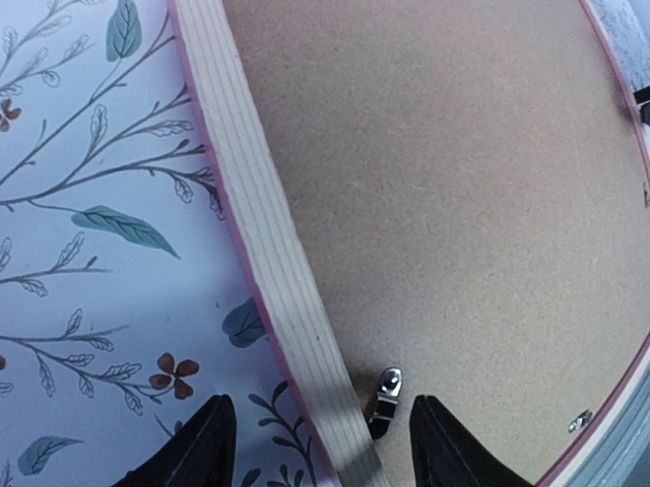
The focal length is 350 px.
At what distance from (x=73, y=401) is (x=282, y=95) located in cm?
11.4

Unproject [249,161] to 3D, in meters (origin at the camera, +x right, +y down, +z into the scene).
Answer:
(-0.018, -0.019, 0.083)

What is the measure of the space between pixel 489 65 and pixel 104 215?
0.527 feet

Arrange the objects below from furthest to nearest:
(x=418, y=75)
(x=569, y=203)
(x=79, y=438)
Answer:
1. (x=569, y=203)
2. (x=418, y=75)
3. (x=79, y=438)

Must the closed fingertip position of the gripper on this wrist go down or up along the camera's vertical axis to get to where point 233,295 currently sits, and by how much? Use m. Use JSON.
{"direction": "up", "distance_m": 0.035}

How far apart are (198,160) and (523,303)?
133 millimetres

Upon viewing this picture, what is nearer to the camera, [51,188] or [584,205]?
[51,188]

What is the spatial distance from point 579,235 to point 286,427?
0.161 metres

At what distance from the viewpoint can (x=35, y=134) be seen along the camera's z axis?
3.16 inches

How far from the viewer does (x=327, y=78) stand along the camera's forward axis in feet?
0.335

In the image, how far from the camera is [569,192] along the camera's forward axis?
0.142 meters

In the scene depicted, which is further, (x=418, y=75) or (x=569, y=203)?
(x=569, y=203)

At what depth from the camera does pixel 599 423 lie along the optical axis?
147 mm

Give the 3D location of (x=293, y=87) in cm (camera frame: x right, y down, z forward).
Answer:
(-0.9, -4.6, 9.8)

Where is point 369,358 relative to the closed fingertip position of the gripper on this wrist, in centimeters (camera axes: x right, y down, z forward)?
(1.4, -1.6, 0.6)

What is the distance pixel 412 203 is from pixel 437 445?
0.072m

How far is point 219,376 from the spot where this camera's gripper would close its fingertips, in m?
0.033

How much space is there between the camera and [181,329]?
0.093 meters

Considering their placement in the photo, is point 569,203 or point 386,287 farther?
point 569,203

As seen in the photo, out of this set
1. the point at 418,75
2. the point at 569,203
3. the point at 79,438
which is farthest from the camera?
the point at 569,203

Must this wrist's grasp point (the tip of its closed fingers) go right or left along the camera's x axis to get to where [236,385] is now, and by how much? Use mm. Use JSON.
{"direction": "left", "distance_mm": 27}

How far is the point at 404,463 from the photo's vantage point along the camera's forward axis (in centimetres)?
10.3

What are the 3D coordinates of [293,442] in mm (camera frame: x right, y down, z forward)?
(-10, 68, 101)

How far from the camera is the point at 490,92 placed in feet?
0.416

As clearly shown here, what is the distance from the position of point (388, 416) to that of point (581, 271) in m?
0.125

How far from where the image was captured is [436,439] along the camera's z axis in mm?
72

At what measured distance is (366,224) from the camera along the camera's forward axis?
10.3cm
